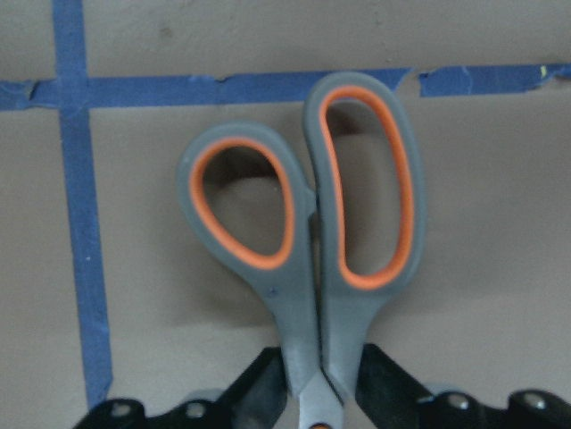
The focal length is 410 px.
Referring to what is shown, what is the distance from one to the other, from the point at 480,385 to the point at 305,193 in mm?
106

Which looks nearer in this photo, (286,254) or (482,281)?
(286,254)

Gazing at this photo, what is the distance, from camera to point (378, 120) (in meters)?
0.147

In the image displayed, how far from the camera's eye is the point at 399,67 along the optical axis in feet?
0.479

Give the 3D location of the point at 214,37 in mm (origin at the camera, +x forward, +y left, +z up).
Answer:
(141, 25, 60)

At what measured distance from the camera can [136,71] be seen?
0.460ft

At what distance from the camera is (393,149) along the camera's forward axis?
0.146 meters

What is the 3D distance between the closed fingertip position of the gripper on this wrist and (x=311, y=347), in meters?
0.029

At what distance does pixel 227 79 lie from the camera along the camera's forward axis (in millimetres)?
143

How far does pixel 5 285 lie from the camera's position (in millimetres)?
145

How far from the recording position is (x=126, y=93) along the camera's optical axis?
141 mm

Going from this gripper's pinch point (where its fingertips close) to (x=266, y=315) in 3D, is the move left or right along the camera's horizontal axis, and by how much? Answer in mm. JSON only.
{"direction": "left", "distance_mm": 20}

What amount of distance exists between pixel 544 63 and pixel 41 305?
20.0 centimetres

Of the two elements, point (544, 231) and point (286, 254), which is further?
point (544, 231)

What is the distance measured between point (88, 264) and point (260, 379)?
2.89 inches

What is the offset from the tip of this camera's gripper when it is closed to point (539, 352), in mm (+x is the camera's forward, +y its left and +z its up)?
(3, -87, 3)

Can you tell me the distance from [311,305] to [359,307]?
0.016 m

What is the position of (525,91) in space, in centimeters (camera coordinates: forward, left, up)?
(15.0, -8.7, 4.5)

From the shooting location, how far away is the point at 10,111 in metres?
0.139

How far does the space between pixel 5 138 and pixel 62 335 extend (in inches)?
2.81

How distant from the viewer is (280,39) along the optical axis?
142 mm

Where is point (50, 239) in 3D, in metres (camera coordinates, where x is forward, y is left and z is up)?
(0.145, 0.083, -0.009)

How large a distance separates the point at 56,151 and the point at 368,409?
0.132 meters
